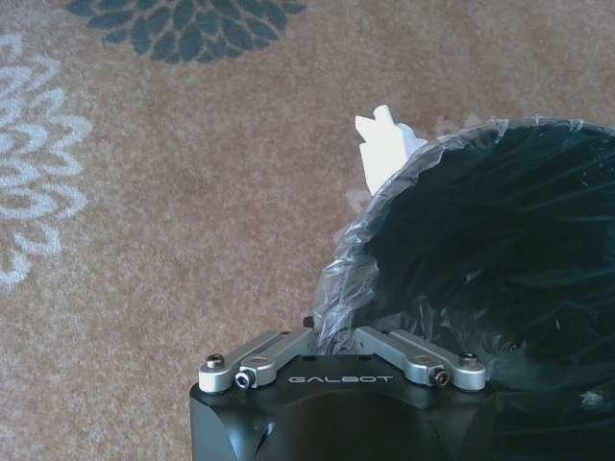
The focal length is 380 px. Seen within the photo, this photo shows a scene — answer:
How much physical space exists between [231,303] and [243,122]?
237 mm

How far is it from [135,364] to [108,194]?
20.1 centimetres

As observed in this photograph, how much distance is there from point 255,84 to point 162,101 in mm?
123

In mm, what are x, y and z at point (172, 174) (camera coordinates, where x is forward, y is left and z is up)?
(469, 168, 76)

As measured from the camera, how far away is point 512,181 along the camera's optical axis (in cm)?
22.8

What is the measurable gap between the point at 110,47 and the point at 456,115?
1.603ft

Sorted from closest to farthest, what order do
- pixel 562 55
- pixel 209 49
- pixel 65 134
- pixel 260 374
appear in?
pixel 260 374 < pixel 65 134 < pixel 209 49 < pixel 562 55

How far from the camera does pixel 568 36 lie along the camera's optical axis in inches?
24.39

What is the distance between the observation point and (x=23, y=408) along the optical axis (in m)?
0.384

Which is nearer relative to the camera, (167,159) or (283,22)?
(167,159)

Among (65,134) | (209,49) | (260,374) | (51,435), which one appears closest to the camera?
(260,374)

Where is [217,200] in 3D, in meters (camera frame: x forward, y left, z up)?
(0.468, 0.112, 0.044)

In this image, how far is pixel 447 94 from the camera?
1.826 feet

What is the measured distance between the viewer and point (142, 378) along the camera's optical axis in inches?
16.00

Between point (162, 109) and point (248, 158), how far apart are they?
0.128 m

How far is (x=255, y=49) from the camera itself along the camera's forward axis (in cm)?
53.1

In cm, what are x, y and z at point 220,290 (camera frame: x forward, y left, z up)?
(44.0, 10.2, -6.4)

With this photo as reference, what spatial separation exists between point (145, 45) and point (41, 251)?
29.9 centimetres

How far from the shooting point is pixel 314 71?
535mm

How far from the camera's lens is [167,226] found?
45.2 cm

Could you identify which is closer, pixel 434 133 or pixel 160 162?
pixel 160 162

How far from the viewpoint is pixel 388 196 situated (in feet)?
0.608

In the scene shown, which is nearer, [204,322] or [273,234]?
[204,322]
